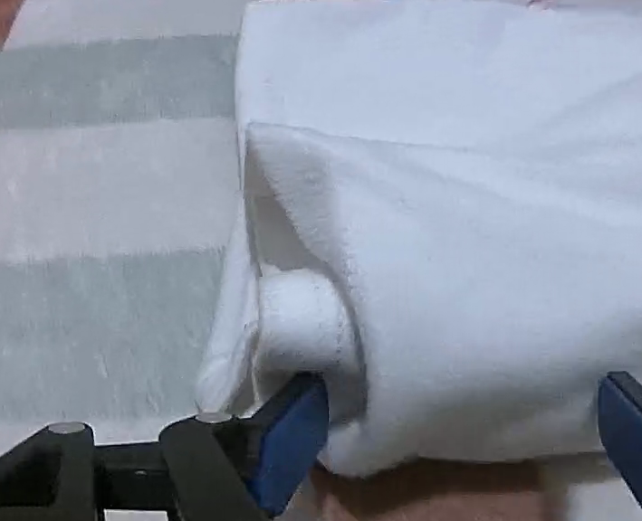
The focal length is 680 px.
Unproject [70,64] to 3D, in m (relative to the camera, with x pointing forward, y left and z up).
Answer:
(0.295, 0.121, 0.089)

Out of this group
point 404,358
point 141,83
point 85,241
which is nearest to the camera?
point 404,358

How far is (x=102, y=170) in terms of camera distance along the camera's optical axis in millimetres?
254

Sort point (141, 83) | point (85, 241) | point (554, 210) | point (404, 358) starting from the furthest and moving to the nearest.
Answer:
point (141, 83)
point (85, 241)
point (554, 210)
point (404, 358)

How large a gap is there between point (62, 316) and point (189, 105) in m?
0.112

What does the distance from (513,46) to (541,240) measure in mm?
132

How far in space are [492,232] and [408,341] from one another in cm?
3.8

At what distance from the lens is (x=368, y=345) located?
0.488 ft

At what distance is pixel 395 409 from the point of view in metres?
0.152

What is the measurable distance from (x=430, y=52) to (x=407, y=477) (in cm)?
16.2

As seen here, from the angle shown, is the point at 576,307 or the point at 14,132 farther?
the point at 14,132

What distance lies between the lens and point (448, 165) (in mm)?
177

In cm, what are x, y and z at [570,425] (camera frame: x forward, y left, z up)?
(16.3, -6.3, -4.3)

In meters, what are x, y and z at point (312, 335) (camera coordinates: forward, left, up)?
(0.151, 0.002, -0.016)

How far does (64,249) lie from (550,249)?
163mm

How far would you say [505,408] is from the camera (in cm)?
15.7

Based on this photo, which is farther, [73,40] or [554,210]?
[73,40]

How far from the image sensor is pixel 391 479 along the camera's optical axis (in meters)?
0.185

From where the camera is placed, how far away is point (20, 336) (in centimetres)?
20.6

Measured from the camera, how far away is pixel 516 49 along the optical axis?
0.265 meters

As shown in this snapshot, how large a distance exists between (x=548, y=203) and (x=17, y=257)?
0.178 metres

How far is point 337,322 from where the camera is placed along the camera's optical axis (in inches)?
5.98
